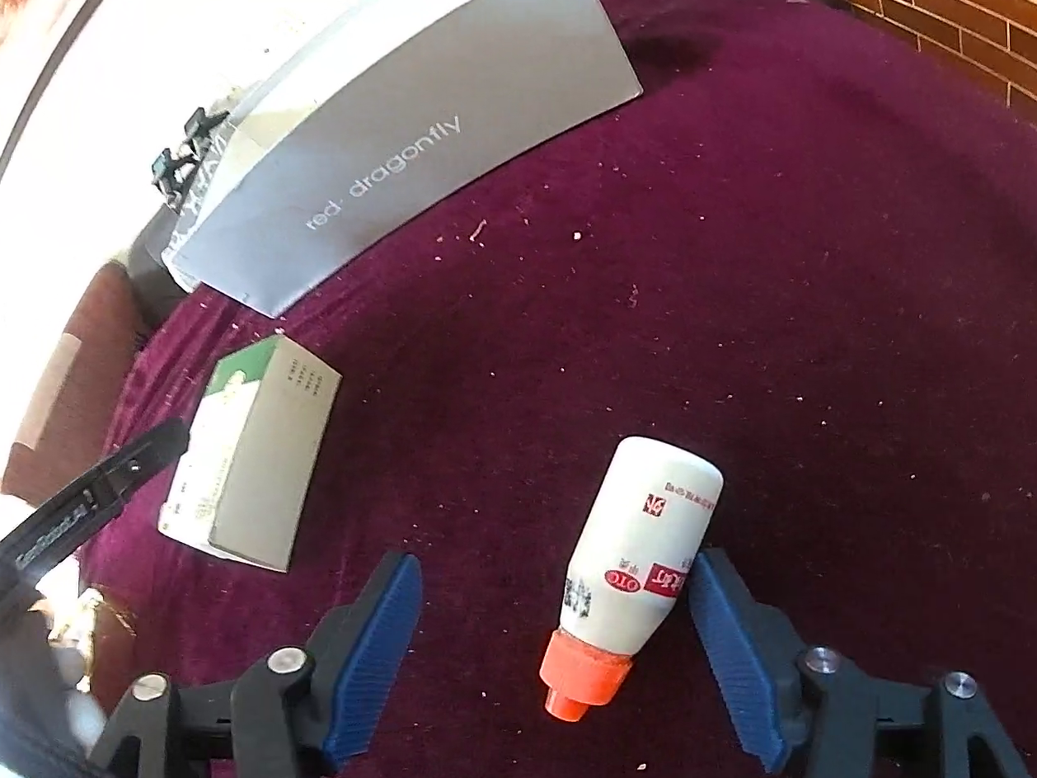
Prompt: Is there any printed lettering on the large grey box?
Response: Yes, the large grey box has lettering printed on its side.

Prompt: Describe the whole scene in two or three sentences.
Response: A gripper with two blue-padded fingers reaches over a dark purple cloth surface, where a small white bottle with an orange cap lies between its fingers. A white and green carton stands to the left, and a larger silvery-grey box with lettering sits behind it. The far left is very bright, and a brick-like pattern shows in the top right corner.

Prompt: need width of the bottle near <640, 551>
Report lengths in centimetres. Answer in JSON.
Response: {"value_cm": 2.5}

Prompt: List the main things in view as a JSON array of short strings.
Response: ["white bottle with orange cap", "white and green carton", "large grey box", "purple cloth surface", "gripper fingers with blue pads", "black arm-like object at the left", "brick-like pattern"]

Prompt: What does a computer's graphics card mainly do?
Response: A graphics card mainly produces the images that are shown on the screen.

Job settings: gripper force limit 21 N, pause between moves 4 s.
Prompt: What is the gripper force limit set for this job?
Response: The gripper force limit is 21 N.

